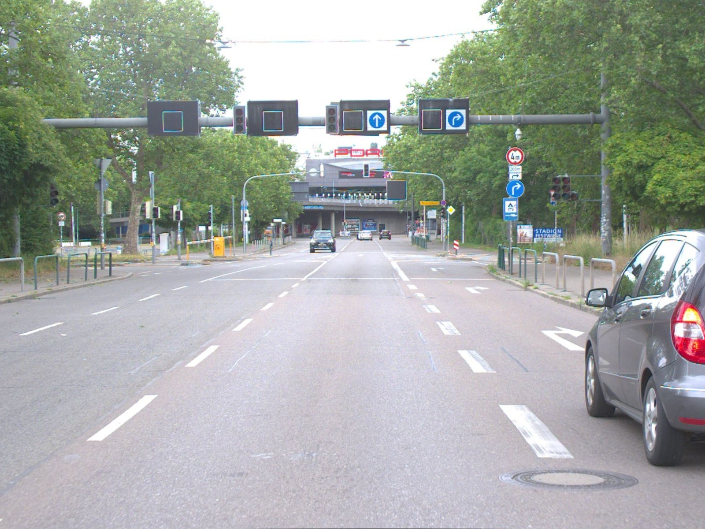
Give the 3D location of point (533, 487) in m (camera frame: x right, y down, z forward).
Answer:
(1.10, 1.34, 9.14)

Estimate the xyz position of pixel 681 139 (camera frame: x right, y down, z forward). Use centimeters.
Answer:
(986, -371, 4513)

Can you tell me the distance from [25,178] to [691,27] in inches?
889

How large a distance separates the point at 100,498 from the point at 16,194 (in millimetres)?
44149

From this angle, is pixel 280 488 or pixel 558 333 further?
pixel 558 333

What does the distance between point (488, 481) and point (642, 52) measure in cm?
3740

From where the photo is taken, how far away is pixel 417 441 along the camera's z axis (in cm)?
1094

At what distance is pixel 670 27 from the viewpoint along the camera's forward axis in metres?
49.9

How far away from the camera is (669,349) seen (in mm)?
8856

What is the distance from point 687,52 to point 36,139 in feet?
66.7

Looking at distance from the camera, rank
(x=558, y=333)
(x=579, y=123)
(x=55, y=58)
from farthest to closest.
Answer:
(x=579, y=123), (x=55, y=58), (x=558, y=333)

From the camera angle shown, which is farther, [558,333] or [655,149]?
[655,149]

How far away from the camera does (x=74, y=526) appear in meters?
7.93

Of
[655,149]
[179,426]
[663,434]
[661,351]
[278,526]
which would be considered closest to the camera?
[278,526]

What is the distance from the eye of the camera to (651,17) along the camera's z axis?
44.2 meters

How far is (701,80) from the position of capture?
153 feet

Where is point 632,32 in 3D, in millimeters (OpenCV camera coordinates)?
(8345, -6838, 44812)

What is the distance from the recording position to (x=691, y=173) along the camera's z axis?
1702 inches

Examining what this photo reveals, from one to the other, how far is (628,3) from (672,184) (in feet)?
17.8

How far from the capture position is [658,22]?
44.3m

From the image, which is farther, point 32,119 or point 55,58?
point 32,119

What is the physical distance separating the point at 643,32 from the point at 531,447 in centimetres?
3585

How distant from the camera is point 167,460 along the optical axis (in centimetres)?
1009
